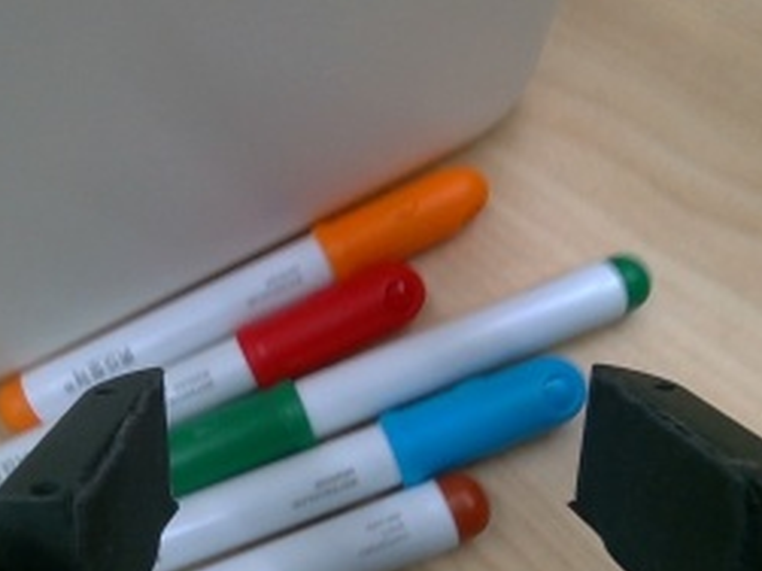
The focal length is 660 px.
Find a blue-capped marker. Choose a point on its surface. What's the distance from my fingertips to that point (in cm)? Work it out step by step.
Where the fingertips would meet: at (369, 399), depth ≈ 11.2 cm
Blue-capped marker: at (514, 402), depth ≈ 14.5 cm
Ahead = object depth − fingertip depth = 14.5 − 11.2 = 3.3 cm
Right of the fingertips ≈ 3.4 cm
Down from the fingertips ≈ 0.3 cm
Distance = √(ahead² + right² + down²) = √(3.3² + 3.4² + 0.3²) = 4.7 cm
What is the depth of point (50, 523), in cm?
6.5
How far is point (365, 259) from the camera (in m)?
0.16
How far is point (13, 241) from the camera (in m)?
0.12
